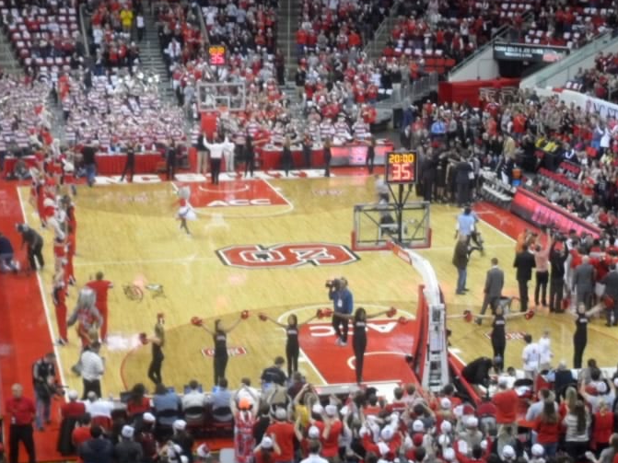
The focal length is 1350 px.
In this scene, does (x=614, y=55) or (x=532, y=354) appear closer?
(x=532, y=354)

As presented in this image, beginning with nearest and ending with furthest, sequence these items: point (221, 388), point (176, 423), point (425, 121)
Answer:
point (176, 423) → point (221, 388) → point (425, 121)

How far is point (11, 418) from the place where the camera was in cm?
1819

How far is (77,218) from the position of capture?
33.3 metres

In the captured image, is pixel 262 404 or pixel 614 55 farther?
pixel 614 55

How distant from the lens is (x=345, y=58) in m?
47.0

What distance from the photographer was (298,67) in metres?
46.7

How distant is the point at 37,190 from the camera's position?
102 feet

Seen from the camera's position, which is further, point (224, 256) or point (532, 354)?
point (224, 256)

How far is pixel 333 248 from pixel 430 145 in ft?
24.0

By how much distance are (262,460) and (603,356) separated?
9715 millimetres

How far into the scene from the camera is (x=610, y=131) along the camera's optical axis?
35.6 m

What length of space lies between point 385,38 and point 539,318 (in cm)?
2518

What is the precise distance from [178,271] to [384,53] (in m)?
21.7

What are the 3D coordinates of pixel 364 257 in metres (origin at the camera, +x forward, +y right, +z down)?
(29.85, 1.22, 0.57)

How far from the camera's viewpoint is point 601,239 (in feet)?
88.4

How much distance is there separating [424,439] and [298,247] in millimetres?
15460

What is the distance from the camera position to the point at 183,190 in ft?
102

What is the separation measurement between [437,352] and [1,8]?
31.3 meters

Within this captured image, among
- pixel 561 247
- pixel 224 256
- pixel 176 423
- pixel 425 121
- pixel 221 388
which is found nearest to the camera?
pixel 176 423

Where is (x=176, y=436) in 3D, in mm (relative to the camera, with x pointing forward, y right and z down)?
(16016, -1576, 2441)

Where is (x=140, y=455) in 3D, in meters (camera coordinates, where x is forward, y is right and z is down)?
(15.28, -1.91, 2.54)

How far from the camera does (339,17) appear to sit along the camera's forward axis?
4937 cm
